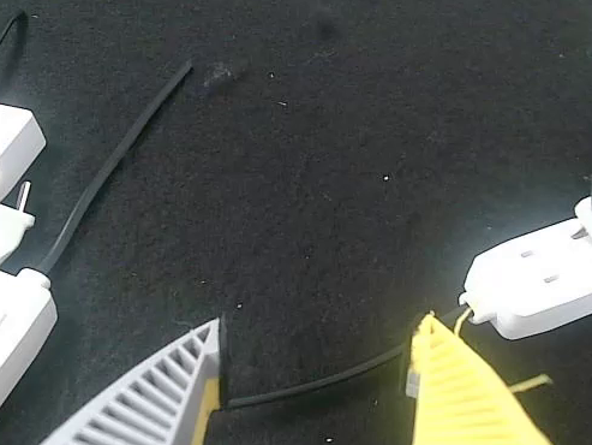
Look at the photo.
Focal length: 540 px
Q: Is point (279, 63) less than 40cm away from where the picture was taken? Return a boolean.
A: true
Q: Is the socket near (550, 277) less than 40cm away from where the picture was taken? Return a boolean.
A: true
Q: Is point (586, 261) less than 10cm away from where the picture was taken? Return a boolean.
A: false
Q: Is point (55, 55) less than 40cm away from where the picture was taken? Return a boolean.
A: true
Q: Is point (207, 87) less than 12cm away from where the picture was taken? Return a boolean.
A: false
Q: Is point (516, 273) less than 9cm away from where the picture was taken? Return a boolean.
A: false
